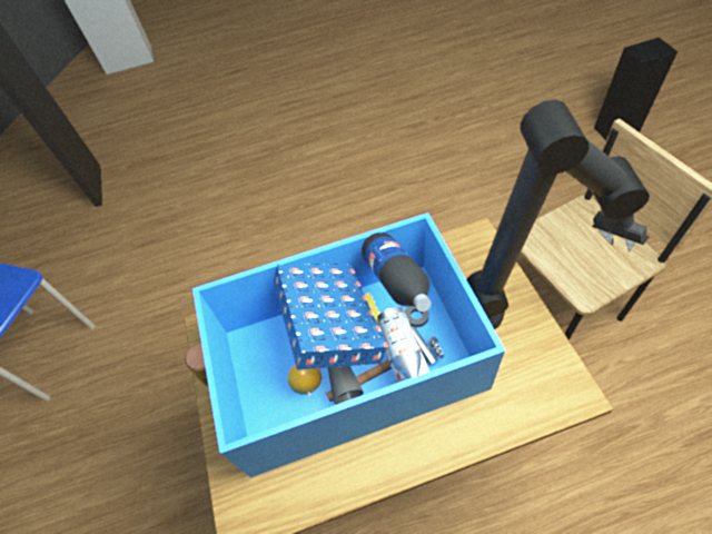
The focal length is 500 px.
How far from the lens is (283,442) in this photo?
1022mm

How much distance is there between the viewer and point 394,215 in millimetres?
2725

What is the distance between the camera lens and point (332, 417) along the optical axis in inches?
39.46

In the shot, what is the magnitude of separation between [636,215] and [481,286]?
1070 mm

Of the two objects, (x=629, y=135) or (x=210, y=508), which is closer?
(x=629, y=135)

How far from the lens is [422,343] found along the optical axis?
1.255 meters

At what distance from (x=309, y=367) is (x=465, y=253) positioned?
624 millimetres

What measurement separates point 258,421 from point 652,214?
5.103 feet

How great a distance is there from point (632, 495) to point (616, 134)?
133.0 centimetres

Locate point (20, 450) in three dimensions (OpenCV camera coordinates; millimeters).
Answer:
(-1461, 797, 2172)

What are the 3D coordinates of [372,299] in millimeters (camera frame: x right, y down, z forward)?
(43, 87, 1325)

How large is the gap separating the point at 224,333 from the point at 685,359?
6.366ft

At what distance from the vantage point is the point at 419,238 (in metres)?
1.300

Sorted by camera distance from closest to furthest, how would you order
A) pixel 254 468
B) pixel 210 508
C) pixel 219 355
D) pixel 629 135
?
pixel 254 468, pixel 219 355, pixel 629 135, pixel 210 508

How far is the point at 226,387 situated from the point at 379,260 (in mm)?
454

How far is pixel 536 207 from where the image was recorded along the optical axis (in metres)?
0.929

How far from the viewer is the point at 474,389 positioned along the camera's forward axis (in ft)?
3.808

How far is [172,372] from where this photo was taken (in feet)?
7.597

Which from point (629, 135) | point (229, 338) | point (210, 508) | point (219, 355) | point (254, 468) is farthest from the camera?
point (210, 508)

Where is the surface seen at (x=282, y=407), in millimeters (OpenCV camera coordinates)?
(-181, 345, 1222)

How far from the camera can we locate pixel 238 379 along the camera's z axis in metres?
1.274

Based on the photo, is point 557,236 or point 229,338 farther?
point 557,236

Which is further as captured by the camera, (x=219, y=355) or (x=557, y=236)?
(x=557, y=236)
